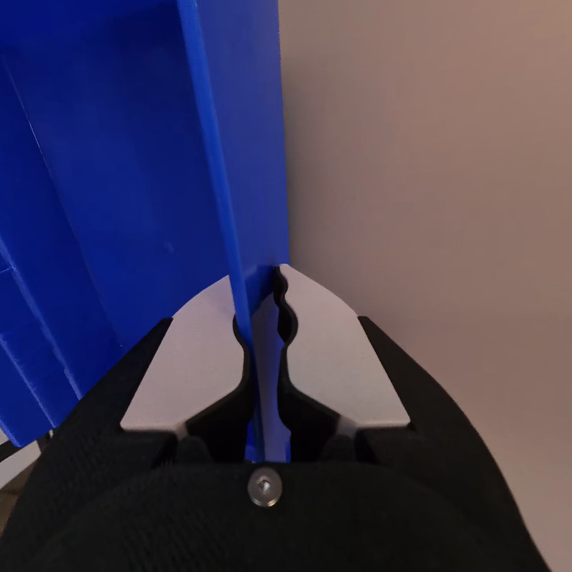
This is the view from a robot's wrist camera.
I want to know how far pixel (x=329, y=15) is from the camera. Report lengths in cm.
Looks like 16.3 cm.

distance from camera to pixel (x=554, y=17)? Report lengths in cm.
It's 12.9 cm away.

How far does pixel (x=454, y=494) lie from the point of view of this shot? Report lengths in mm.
It's 55 mm away.

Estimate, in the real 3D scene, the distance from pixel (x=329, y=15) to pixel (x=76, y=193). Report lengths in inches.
Estimated: 7.9 in.

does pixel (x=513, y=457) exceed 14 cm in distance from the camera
Yes.

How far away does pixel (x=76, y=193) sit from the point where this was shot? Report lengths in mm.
I'd estimate 201 mm.

